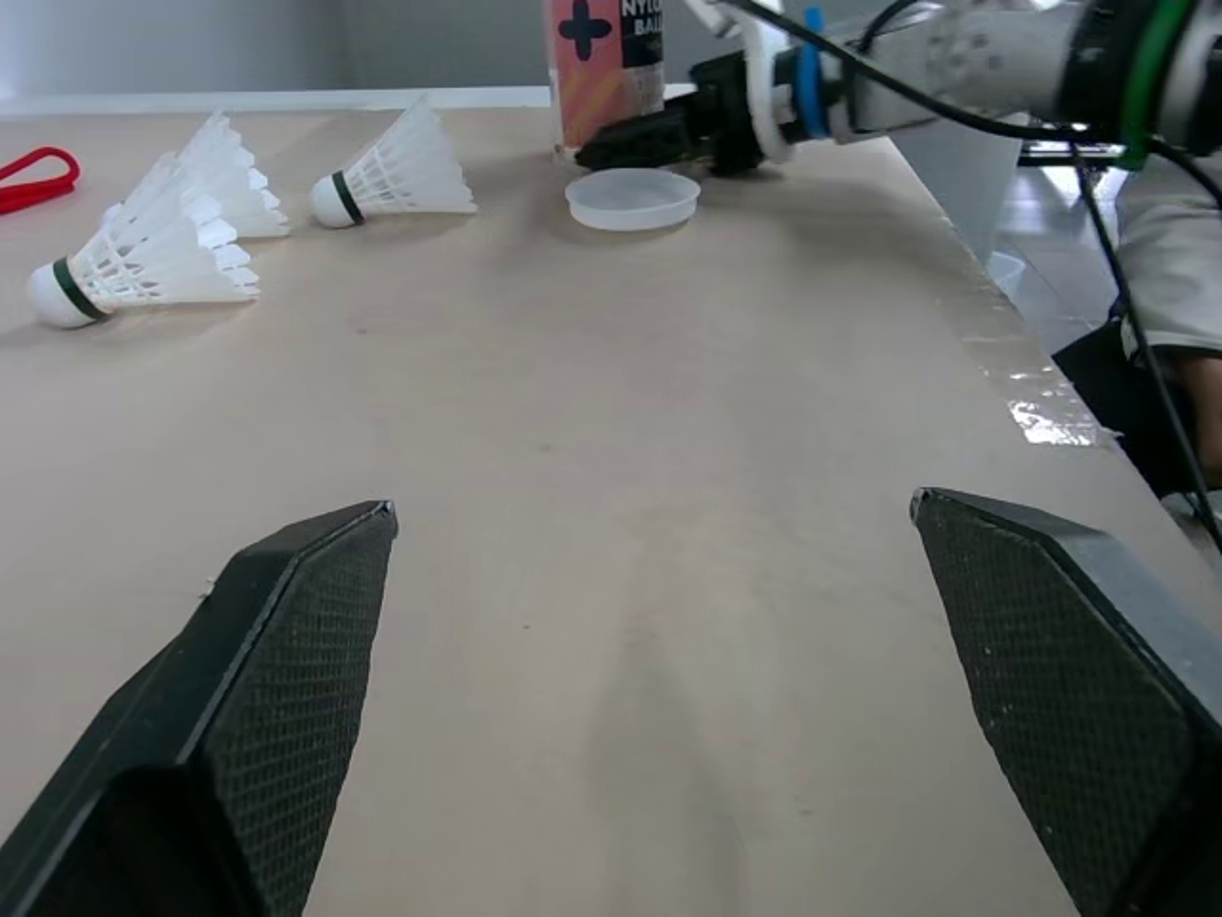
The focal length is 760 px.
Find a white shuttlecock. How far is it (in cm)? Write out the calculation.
Location: (409, 172)
Edges: (315, 215), (452, 153)
Size in the image = √((452 - 315)² + (215 - 153)²) = 150 px
Actual size ≈ 8.0 cm
Distance from the camera = focal length · actual size / size in the image = 760 · 8.0 / 150 = 40.5 cm
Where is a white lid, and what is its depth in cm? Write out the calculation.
Location: (617, 199)
Edges: (568, 199), (695, 199)
Size in the image = 695 - 568 = 127 px
Actual size ≈ 6.6 cm
Distance from the camera = focal length · actual size / size in the image = 760 · 6.6 / 127 = 39.5 cm
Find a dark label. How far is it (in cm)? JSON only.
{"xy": [642, 29], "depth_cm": 43.8}
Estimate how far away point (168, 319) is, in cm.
32.5
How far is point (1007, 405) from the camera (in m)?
0.243
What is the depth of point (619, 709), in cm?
15.5
